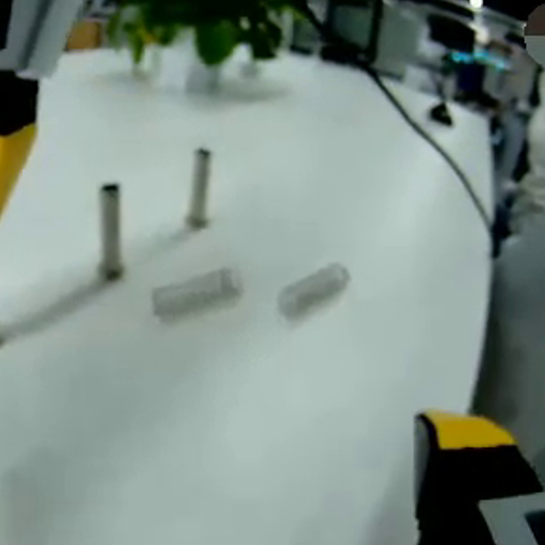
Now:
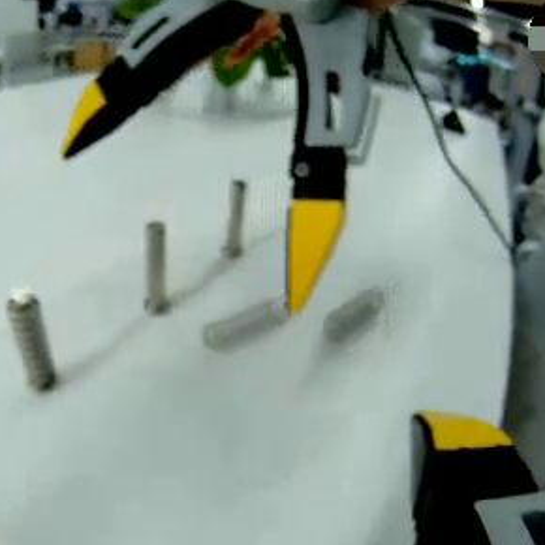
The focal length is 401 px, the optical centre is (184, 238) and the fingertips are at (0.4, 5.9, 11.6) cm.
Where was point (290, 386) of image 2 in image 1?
[245, 357]
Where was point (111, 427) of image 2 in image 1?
[52, 386]
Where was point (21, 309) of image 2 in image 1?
out of view
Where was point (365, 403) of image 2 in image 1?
[327, 380]
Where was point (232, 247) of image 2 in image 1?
[195, 217]
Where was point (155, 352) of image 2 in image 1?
[105, 314]
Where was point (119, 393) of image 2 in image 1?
[63, 353]
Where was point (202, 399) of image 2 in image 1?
[147, 363]
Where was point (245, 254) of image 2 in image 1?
[209, 225]
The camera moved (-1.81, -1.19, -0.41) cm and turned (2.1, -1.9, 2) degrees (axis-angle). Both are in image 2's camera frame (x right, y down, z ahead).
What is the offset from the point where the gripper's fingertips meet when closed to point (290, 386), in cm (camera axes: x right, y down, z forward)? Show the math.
In image 1: (245, 357)
Lens distortion: too large to triangulate
Estimated depth ≈ 19.3 cm
Right of the camera ≈ 5.5 cm
Down from the camera ≈ 7.7 cm
Offset = (right, down, depth) - fingertips = (5.5, 7.7, 19.3) - (0.4, 5.9, 11.6) = (5.1, 1.8, 7.7) cm
Between the fingers? no
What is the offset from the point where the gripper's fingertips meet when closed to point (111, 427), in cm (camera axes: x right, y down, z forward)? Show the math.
In image 1: (52, 386)
Lens distortion: too large to triangulate
Estimated depth ≈ 16.9 cm
Right of the camera ≈ -3.4 cm
Down from the camera ≈ 8.8 cm
Offset = (right, down, depth) - fingertips = (-3.4, 8.8, 16.9) - (0.4, 5.9, 11.6) = (-3.8, 2.9, 5.3) cm
Between the fingers? no
